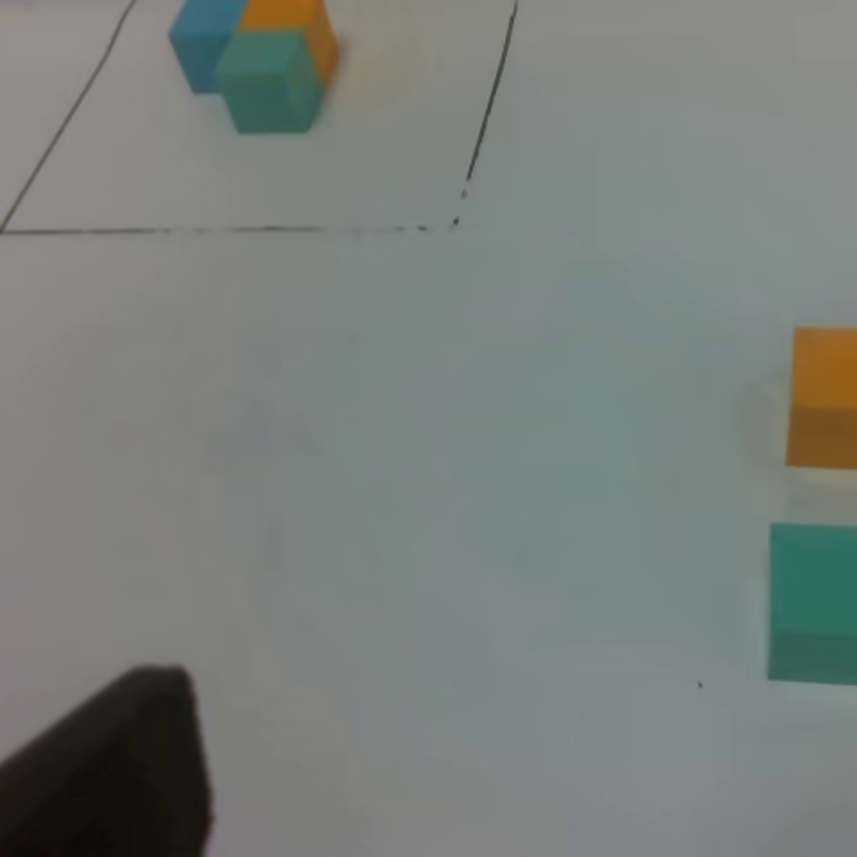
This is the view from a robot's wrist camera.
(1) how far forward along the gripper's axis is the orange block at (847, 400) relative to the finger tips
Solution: approximately 27.7 cm
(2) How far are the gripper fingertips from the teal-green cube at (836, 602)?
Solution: approximately 25.3 cm
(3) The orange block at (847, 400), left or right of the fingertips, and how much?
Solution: 10.9 cm to the right
